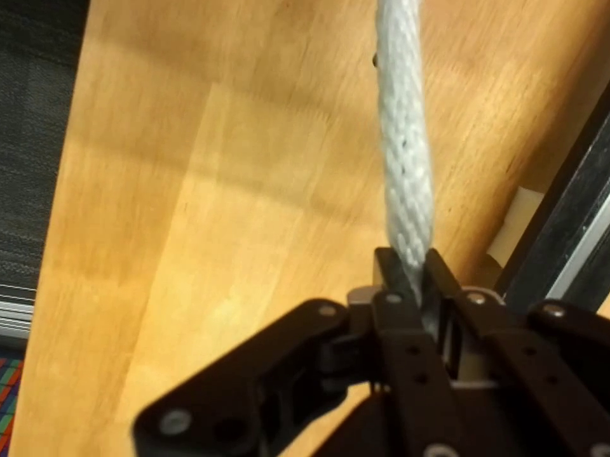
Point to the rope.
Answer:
(404,127)

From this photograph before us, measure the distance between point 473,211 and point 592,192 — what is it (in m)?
0.076

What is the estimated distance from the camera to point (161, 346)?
13.14 inches

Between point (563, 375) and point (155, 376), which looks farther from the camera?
point (155, 376)

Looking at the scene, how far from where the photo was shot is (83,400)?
0.348m

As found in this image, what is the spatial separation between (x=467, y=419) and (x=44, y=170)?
111.0 cm

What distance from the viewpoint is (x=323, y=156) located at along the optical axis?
0.934ft

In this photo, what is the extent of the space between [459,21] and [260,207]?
0.518ft

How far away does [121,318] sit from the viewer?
1.055 ft

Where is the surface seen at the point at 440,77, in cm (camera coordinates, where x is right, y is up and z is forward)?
(7.9, 8.8, 27.0)

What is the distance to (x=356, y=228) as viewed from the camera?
308 millimetres

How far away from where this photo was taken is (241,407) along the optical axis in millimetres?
88

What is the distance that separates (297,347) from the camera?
10.5 cm

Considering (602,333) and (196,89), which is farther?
(196,89)

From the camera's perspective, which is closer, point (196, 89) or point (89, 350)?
point (196, 89)

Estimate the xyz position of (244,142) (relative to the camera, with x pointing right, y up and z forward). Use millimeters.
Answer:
(-35, 51, 277)

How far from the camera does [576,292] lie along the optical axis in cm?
27.5

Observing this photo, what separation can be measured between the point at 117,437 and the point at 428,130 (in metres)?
0.323
